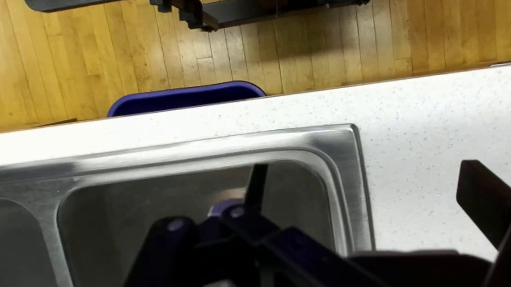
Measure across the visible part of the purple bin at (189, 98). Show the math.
True size ≈ 34.9 cm
Edge pixels: (110, 107), (259, 88)
Size in the image = √((259 − 110)² + (107 − 88)²) = 150 px
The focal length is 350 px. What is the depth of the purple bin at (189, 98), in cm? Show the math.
Depth = focal length × true size / size in the image = 350 × 34.9 / 150 = 81.4 cm
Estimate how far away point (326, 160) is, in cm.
42.5
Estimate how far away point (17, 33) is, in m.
1.27
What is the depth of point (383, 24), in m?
1.22
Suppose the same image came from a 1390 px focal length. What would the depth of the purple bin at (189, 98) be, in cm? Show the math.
Depth = focal length × true size / size in the image = 1390 × 34.9 / 150 = 323.4 cm
